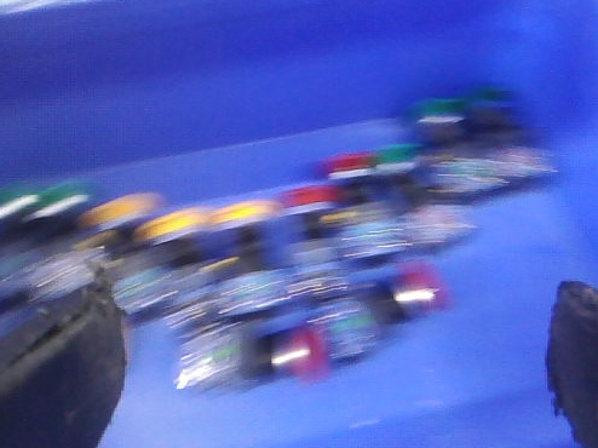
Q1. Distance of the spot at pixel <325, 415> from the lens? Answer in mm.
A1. 369 mm

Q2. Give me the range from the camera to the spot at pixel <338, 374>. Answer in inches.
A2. 14.9 in

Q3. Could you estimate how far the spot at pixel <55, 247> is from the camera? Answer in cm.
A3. 38.9 cm

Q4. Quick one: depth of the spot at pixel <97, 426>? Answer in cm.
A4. 9.6 cm

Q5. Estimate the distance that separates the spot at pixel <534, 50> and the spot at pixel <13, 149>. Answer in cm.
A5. 35.5 cm

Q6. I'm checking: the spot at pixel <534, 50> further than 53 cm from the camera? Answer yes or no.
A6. no

